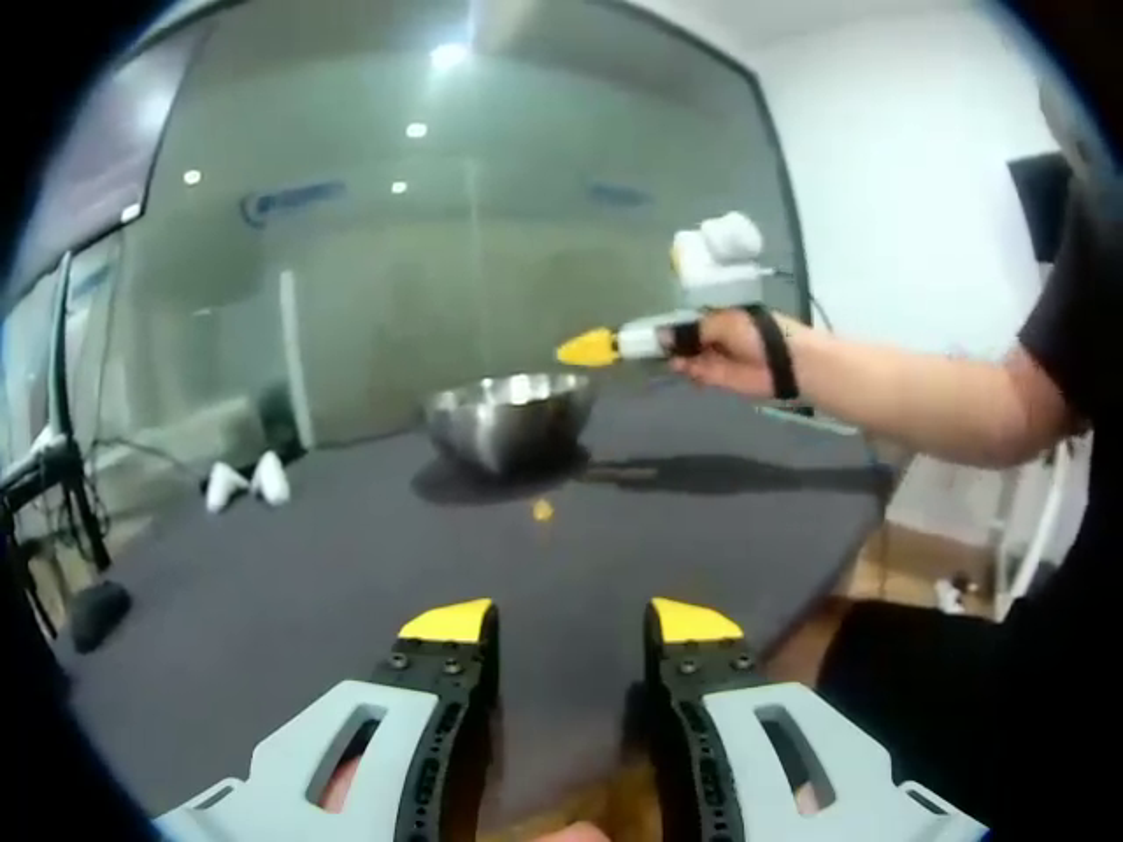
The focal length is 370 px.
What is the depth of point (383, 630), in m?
0.166
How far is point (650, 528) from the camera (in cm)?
25.8
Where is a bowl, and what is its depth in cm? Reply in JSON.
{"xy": [509, 418], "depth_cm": 31.5}
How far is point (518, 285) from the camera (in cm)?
79.1
